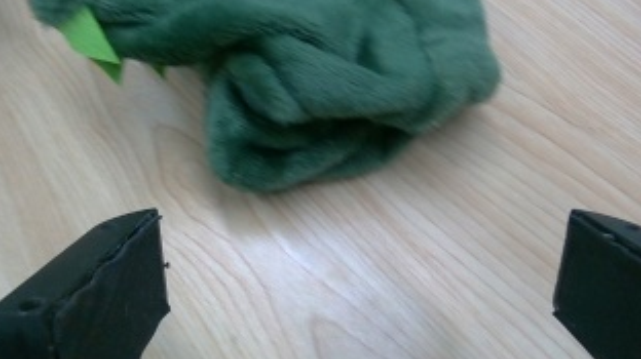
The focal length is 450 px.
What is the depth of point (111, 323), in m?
0.072
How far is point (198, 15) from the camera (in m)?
0.125
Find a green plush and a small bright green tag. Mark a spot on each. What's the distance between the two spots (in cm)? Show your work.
Green plush: pixel (333, 40), depth ≈ 12.8 cm
Small bright green tag: pixel (81, 29), depth ≈ 12.7 cm
Difference across the image ≈ 7.3 cm
Depth difference = 12.8 - 12.7 = 0.1 cm
Distance = sqrt(difference across the image^2 + depth difference^2) = sqrt(7.3^2 + 0.1^2) = 7.3 cm
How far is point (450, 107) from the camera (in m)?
0.140
